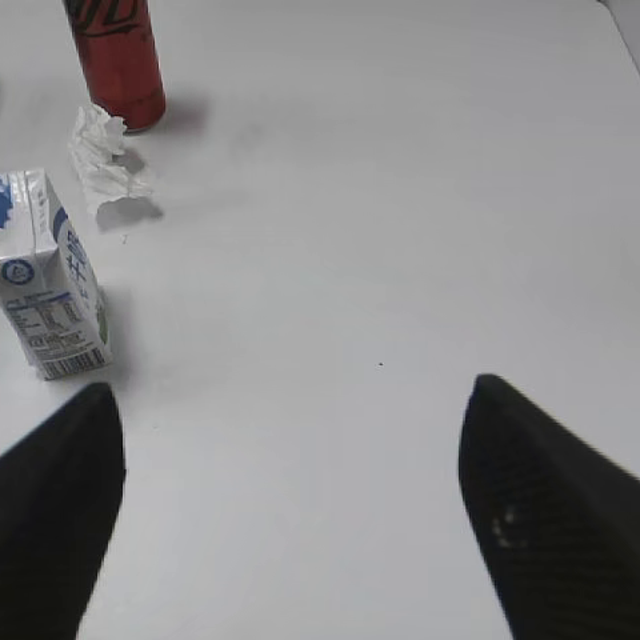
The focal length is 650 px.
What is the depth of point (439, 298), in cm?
40.6
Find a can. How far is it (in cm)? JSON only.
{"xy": [111, 30], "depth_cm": 44.5}
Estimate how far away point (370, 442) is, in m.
0.35
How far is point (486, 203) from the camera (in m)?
0.46
